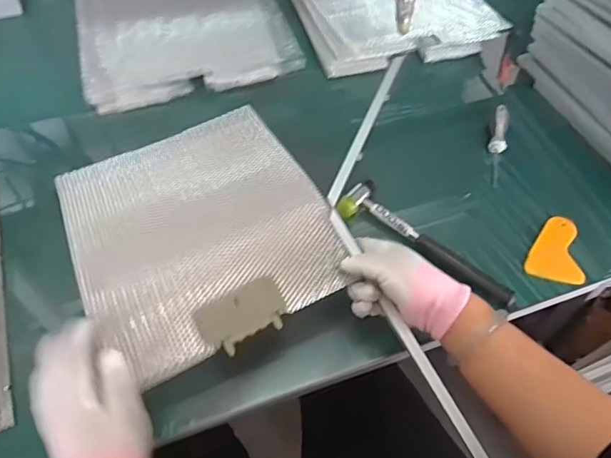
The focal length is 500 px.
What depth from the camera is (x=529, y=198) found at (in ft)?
2.781

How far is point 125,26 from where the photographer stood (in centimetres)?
76.9

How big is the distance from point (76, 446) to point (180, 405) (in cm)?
12.2

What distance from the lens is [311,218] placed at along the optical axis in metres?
0.564

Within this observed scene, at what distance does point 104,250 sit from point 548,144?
68.2 cm

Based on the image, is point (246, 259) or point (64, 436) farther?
point (246, 259)

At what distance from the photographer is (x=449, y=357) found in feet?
1.657

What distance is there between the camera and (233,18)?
81.2cm

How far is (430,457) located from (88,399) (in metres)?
0.513

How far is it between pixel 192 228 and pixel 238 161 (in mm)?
116

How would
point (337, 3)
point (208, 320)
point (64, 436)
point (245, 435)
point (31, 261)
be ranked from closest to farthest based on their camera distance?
point (64, 436) → point (208, 320) → point (337, 3) → point (31, 261) → point (245, 435)

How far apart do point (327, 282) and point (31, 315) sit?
63.6 centimetres

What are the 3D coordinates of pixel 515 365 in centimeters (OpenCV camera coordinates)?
(19.9, 12.9, 46.0)

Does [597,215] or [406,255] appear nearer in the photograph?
[406,255]

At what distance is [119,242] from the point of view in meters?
0.569

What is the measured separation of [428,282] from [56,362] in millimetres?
349

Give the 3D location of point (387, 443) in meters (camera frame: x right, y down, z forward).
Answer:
(0.122, 0.316, 0.728)

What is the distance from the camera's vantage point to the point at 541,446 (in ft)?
1.415

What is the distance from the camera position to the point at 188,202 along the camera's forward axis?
0.605 m

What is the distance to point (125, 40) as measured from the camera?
0.751m

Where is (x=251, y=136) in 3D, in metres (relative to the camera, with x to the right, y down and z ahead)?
(-0.071, -0.123, 0.664)

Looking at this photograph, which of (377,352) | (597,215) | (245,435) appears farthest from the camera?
(245,435)
